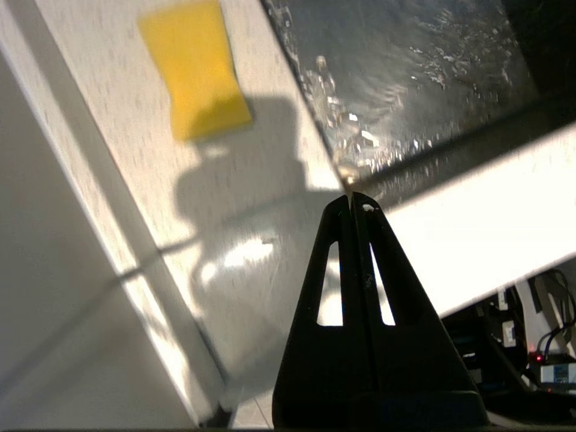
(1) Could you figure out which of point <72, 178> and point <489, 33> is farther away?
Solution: Point <489, 33>.
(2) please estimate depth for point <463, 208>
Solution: About 312 millimetres.
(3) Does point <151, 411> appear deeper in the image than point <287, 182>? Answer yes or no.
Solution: No.
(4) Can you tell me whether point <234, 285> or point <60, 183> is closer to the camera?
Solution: Point <60, 183>.
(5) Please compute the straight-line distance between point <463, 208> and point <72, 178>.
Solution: About 294 millimetres.
